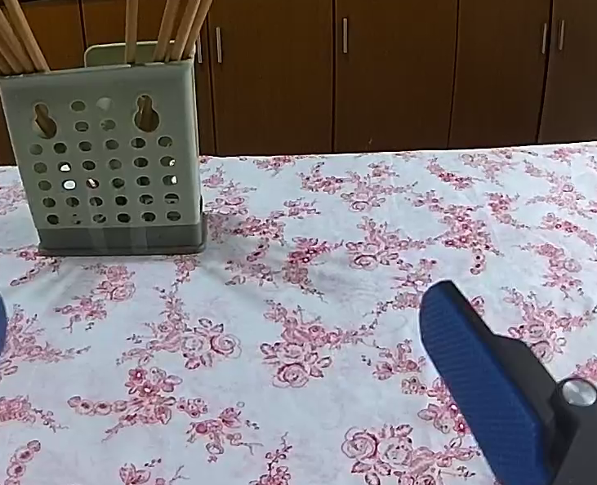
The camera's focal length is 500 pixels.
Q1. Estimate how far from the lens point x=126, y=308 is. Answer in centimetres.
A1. 30.8 centimetres.

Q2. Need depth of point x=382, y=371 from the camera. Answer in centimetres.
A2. 27.5 centimetres.

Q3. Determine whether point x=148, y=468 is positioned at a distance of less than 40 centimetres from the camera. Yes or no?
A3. Yes.

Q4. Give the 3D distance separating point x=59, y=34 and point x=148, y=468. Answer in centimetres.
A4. 144.0 centimetres.

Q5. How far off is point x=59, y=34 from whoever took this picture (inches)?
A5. 50.5 inches.

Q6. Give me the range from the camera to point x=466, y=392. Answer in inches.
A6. 4.0 inches.

